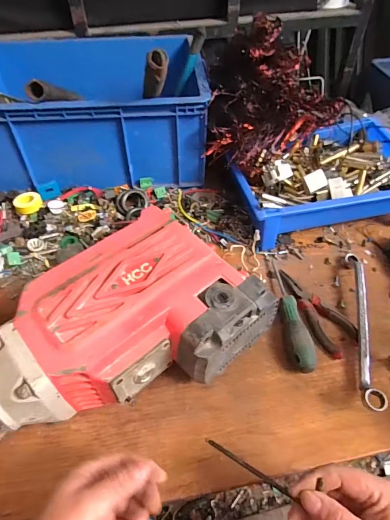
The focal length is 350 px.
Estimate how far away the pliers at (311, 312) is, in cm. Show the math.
Edge pixels: (281, 269), (353, 341)
Physical size across the line of sight ≈ 14.7 cm
Size in the image = √((353 - 281)² + (341 - 269)²) = 102 px
Depth = focal length × physical size / size in the image = 350 × 14.7 / 102 = 50.4 cm
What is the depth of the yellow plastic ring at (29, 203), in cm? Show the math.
Edge pixels: (12, 203), (43, 203)
Physical size across the line of sight ≈ 5.6 cm
Size in the image = 43 - 12 = 31 px
Depth = focal length × physical size / size in the image = 350 × 5.6 / 31 = 63.2 cm
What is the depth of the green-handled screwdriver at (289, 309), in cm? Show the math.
Edge pixels: (270, 260), (312, 371)
Physical size across the line of sight ≈ 17.1 cm
Size in the image = √((312 - 270)² + (371 - 260)²) = 119 px
Depth = focal length × physical size / size in the image = 350 × 17.1 / 119 = 50.3 cm
